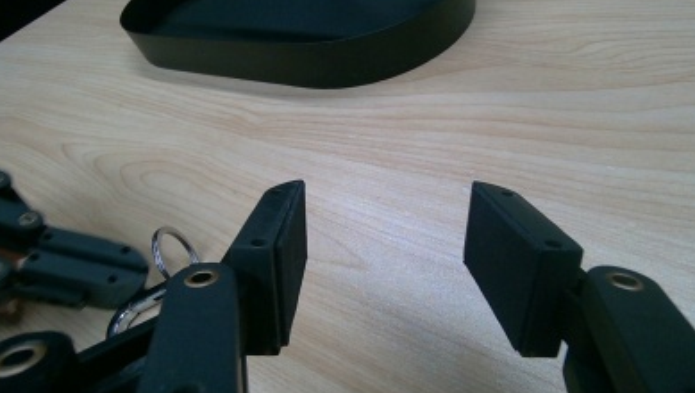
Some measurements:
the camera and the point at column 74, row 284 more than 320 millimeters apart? no
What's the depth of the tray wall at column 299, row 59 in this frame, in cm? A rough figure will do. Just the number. 22
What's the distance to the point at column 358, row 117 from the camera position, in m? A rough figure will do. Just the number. 0.21
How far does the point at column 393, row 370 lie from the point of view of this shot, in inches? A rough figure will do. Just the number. 5
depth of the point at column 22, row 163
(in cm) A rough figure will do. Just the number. 27
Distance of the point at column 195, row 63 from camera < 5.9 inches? no
